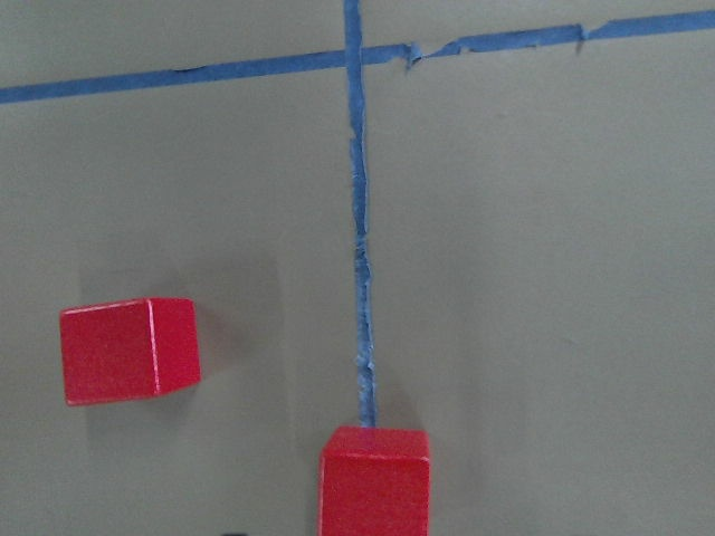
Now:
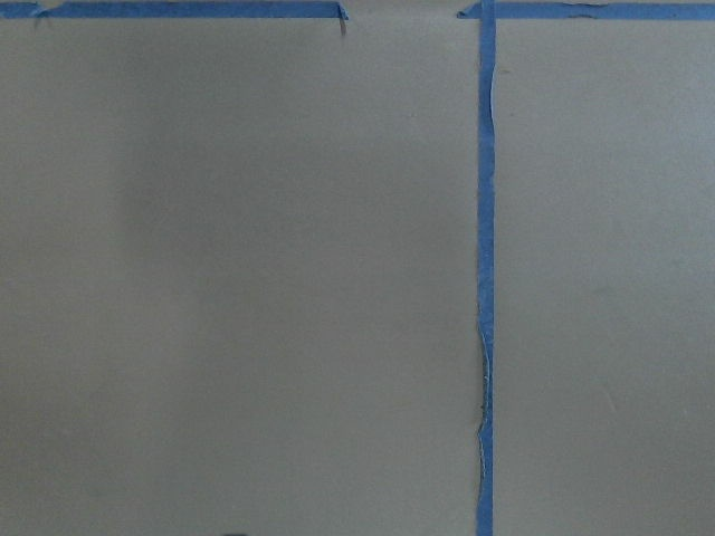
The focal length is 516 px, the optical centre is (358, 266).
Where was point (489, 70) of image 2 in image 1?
out of view
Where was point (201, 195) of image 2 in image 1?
out of view
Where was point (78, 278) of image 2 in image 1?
[649, 331]
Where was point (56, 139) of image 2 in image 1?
[607, 173]
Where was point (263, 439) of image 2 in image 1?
out of view
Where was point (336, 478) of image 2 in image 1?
out of view
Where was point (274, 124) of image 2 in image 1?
out of view
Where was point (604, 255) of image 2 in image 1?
out of view
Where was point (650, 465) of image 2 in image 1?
out of view
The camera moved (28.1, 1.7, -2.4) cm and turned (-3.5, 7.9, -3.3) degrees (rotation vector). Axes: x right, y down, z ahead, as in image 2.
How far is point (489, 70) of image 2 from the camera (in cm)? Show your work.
In image 1: out of view, so can't triangulate
Estimated depth ≈ 31.5 cm
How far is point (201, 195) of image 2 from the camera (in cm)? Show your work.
In image 1: out of view, so can't triangulate
Estimated depth ≈ 31.4 cm
